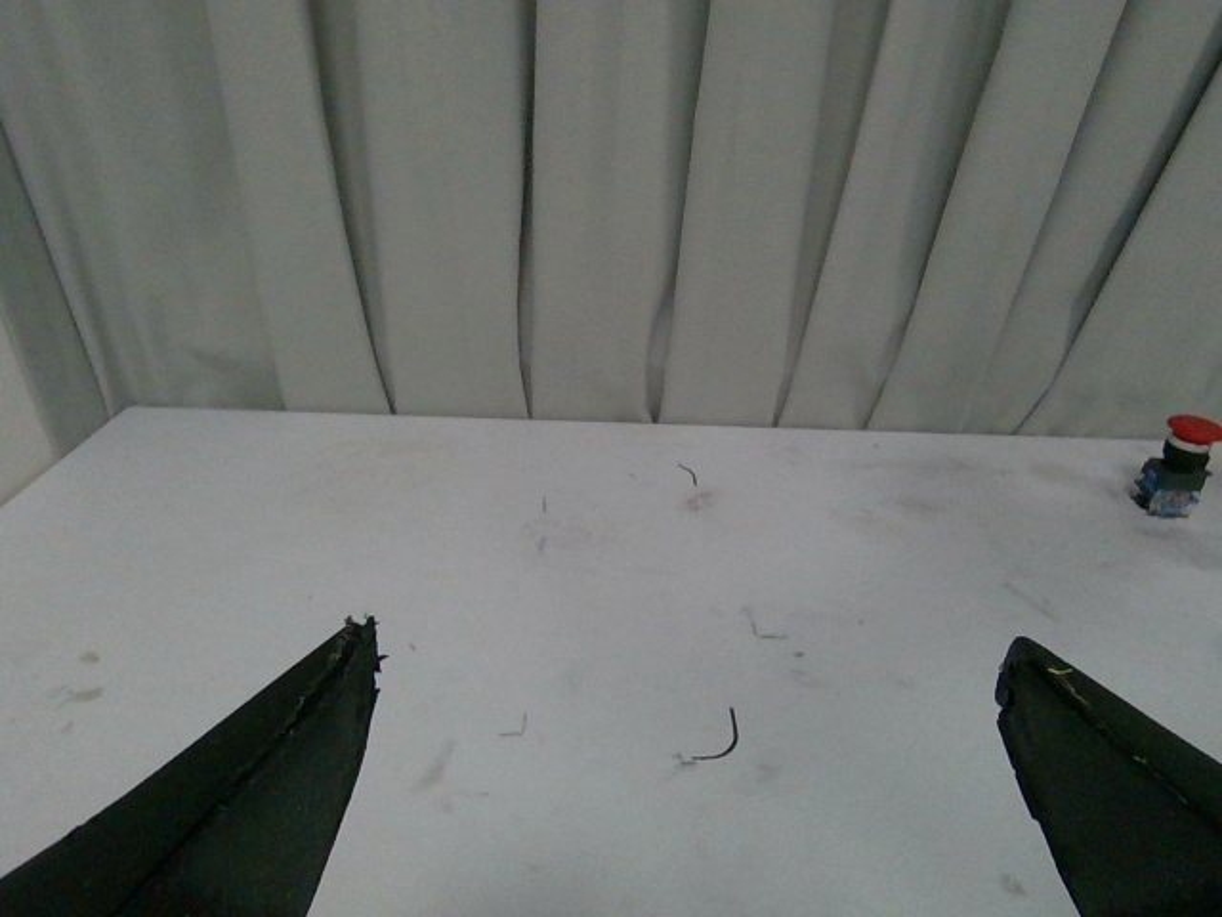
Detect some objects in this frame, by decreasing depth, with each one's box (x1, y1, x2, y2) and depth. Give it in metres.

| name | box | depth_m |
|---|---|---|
| gray curtain | [0, 0, 1222, 453] | 0.582 |
| red emergency stop button | [1167, 415, 1222, 449] | 0.575 |

